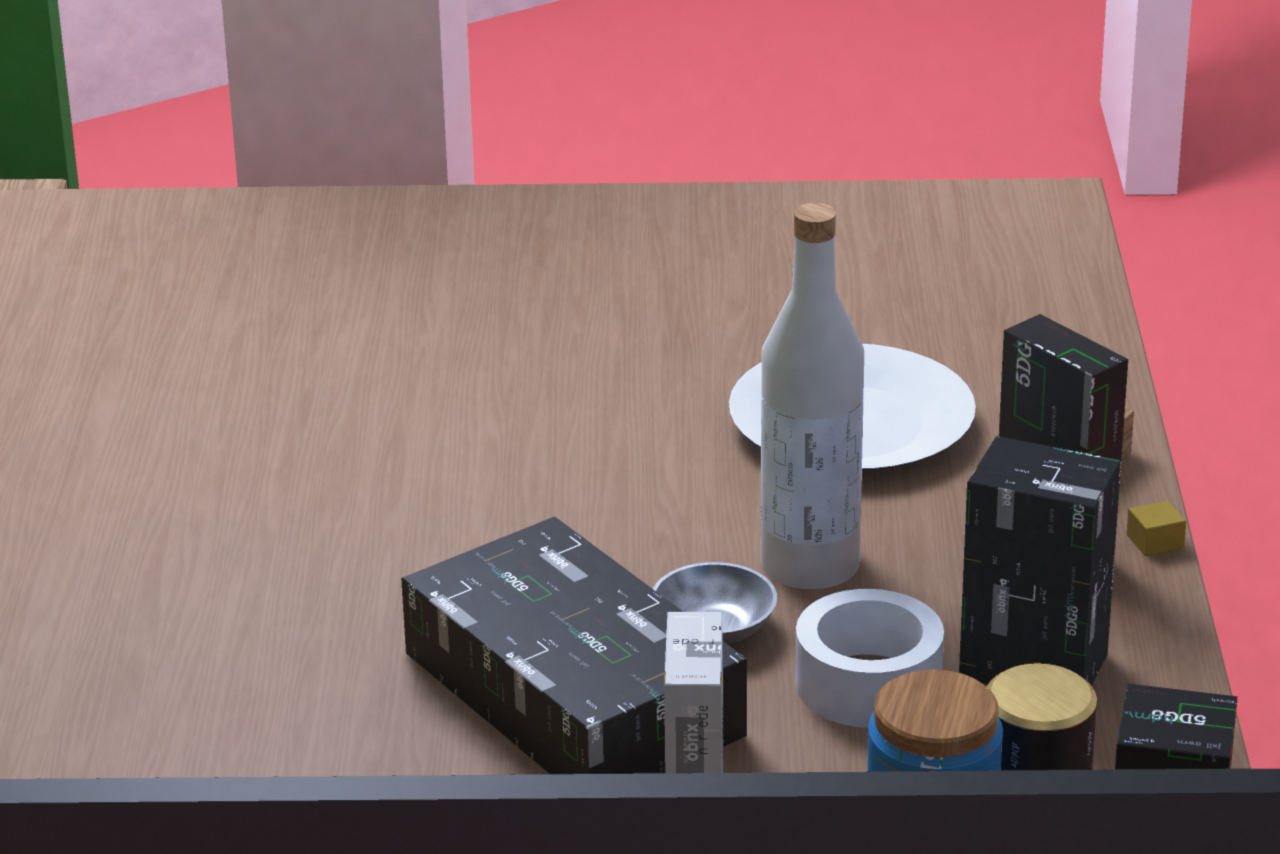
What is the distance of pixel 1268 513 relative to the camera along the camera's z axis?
3.876m

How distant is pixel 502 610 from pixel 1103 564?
1.408ft

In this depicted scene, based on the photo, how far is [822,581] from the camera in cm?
249.9

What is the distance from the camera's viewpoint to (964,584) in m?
2.357

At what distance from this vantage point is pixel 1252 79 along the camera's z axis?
4.898 m

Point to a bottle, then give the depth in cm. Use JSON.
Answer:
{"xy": [812, 421], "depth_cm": 242.6}

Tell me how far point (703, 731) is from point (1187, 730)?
12.52 inches

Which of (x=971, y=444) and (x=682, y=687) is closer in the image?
(x=682, y=687)

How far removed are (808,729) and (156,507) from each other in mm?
589

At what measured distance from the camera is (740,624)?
245.6 centimetres

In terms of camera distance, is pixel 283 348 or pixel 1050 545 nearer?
pixel 1050 545

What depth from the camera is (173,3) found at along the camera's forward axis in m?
4.828

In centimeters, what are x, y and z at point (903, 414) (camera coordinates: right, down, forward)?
(21.7, -1.0, 271.3)

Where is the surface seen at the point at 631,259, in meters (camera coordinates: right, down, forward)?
(-0.008, -0.150, 2.961)

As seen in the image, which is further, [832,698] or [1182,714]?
[832,698]

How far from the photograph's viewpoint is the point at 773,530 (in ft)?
8.172

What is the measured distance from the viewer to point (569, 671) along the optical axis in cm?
229.6

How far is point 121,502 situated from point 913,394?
654mm

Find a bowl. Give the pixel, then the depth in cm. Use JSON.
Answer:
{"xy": [722, 593], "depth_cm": 248.1}
